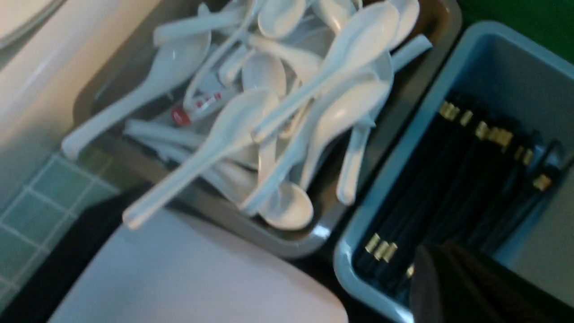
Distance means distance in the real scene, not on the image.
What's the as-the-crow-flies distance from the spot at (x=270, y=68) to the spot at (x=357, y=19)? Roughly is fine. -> 8 centimeters
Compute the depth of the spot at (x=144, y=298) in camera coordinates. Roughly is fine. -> 36 centimeters
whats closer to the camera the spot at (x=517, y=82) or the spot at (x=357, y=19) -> the spot at (x=357, y=19)
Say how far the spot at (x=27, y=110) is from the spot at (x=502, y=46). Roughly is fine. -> 40 centimeters
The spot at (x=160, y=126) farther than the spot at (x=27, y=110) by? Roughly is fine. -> 6 centimeters
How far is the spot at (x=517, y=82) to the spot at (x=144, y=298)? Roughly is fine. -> 41 centimeters
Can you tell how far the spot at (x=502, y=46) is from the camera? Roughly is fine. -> 39 centimeters
